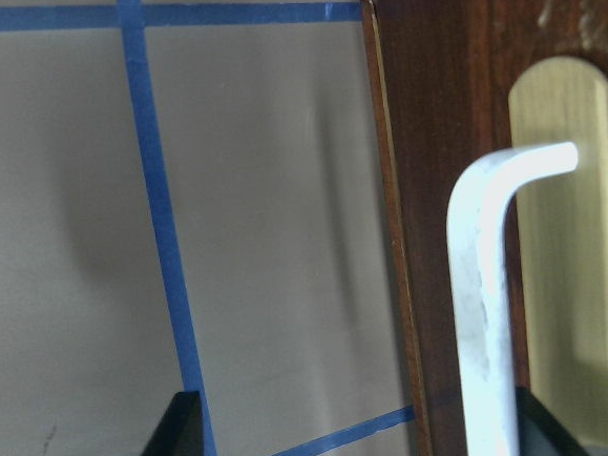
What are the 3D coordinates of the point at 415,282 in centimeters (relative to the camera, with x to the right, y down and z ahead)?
(6.3, 3.0, 27.3)

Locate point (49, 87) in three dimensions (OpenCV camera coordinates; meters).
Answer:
(-0.113, -0.062, 0.217)

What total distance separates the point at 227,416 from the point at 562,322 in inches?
7.09

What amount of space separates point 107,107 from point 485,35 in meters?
0.17

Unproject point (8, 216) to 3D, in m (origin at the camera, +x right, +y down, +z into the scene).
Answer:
(-0.131, -0.005, 0.217)

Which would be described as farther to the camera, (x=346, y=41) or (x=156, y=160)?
(x=346, y=41)

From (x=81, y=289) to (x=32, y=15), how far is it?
4.88 inches

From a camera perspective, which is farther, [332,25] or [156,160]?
[332,25]

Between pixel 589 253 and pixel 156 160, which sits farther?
pixel 156 160

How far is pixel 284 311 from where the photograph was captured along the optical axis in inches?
10.60

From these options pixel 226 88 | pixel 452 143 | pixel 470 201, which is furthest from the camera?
pixel 226 88

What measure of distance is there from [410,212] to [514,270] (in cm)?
9.8

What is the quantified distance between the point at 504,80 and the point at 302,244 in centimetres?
13.3

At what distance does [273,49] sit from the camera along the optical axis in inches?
9.93

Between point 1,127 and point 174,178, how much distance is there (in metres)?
0.08

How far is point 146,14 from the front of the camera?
0.23 m

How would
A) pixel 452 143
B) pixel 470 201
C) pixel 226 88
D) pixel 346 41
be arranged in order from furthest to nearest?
pixel 346 41 → pixel 226 88 → pixel 452 143 → pixel 470 201

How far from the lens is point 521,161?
138mm

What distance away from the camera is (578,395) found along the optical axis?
0.501ft

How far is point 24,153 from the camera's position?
0.710 ft

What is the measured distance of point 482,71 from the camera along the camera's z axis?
19.0 cm

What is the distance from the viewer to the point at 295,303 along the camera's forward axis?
27.1 centimetres

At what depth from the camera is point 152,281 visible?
0.794 feet
